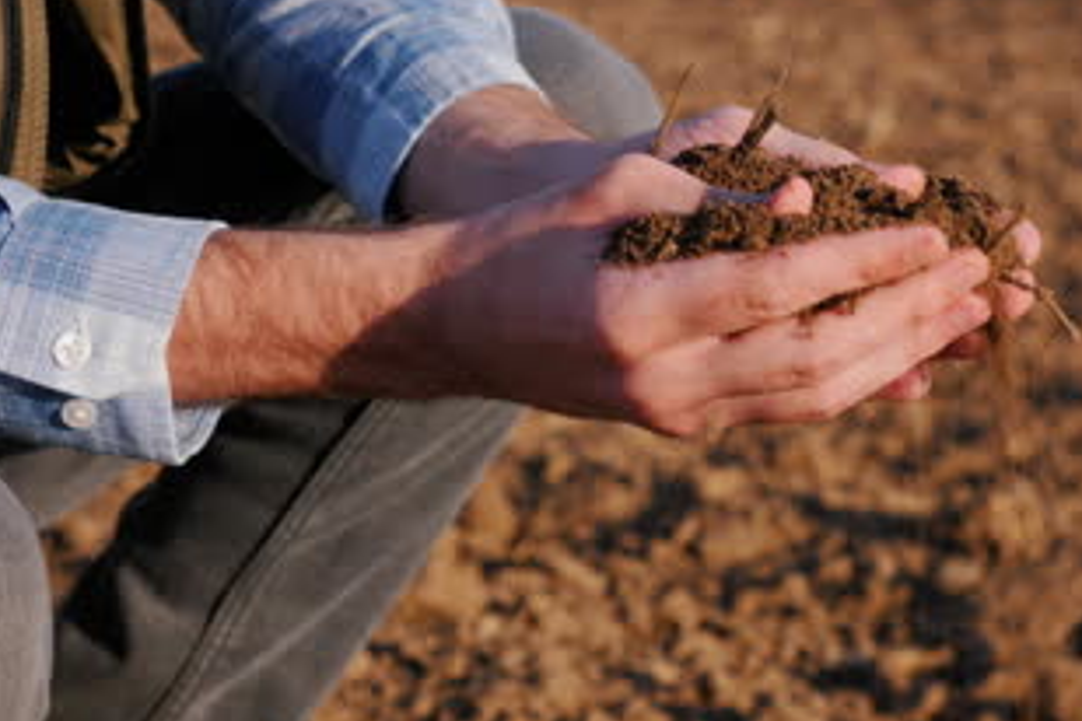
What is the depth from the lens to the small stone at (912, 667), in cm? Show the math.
Opposite edges: (875, 664), (952, 658)
Real span across the line of sight ≈ 11.5 cm
Apparent span = √((952 − 875)² + (664 − 658)²) = 77 px
Focal length ≈ 1590 px
Distance from the camera = focal length × real span / apparent span = 1590 × 11.5 / 77 = 237.5 cm
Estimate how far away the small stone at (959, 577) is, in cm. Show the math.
Opposite edges: (934, 575), (985, 575)
Real span across the line of sight ≈ 8.2 cm
Apparent span = 985 − 934 = 51 px
Distance from the camera = focal length × real span / apparent span = 1590 × 8.2 / 51 = 255.6 cm
